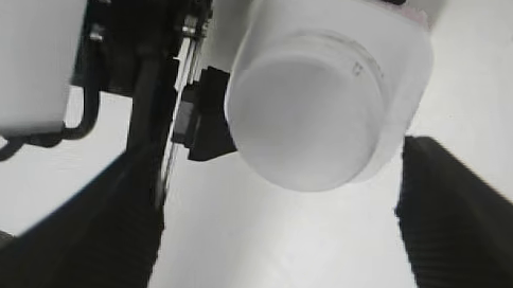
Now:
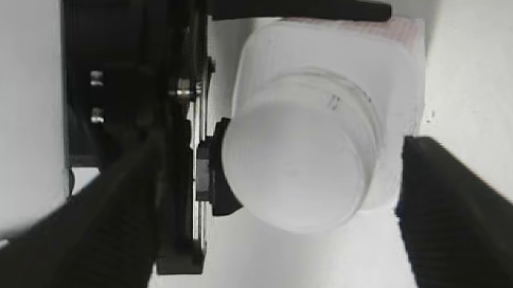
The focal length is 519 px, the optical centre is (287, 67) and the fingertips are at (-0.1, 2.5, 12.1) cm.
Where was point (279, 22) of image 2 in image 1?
out of view
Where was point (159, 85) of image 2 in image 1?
[167, 16]
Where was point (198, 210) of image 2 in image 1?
[170, 151]
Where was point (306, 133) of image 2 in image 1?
[327, 94]
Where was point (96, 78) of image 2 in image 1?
out of view
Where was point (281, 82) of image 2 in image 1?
[304, 39]
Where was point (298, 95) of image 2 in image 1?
[324, 55]
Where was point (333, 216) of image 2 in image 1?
[325, 181]
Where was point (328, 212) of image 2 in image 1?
[323, 177]
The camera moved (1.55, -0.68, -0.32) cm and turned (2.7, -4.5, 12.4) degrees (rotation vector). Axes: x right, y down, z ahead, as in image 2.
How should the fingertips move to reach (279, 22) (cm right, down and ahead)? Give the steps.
Match in image 1: out of view, so can't triangulate
Estimated depth ~ 16.2 cm
Right of the camera = (x - centre x) * depth / focal length = (279 - 287) * 16.2 / 519 = -0.2 cm
Down from the camera = (y - centre y) * depth / focal length = (22 - 67) * 16.2 / 519 = -1.4 cm
Offset = (right, down, depth) - fingertips = (-0.2, -1.4, 16.2) - (-0.1, 2.5, 12.1) = (-0.1, -3.9, 4.1) cm
Is that point where the fingertips would close? no
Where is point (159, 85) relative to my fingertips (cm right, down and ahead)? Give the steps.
Match in image 1: (167, 16)
Lens distortion: small
Corrected for the turn = (167, 16) rotated by (-2.7, 4.5, -12.4) degrees = (204, 63)
Shift in x = 204 - 159 = 45 px
Pixels from centre = 204 - 287 = -83 px
Depth = (focal length * move right - pixels from centre * move ahead) / shift = (519 * 1.55 - (-83) * (-0.32)) / 45 = (804.45 - 26.56) / 45 = 777.89 / 45 = 17.3 cm
Right of the camera = (x - centre x) * depth / focal length = (159 - 287) * 17.3 / 519 = -4.3 cm
Down from the camera = (y - centre y) * depth / focal length = (85 - 67) * 17.3 / 519 = 0.6 cm
Offset = (right, down, depth) - fingertips = (-4.3, 0.6, 17.3) - (-0.1, 2.5, 12.1) = (-4.2, -1.9, 5.2) cm
Is that point where the fingertips would close? no
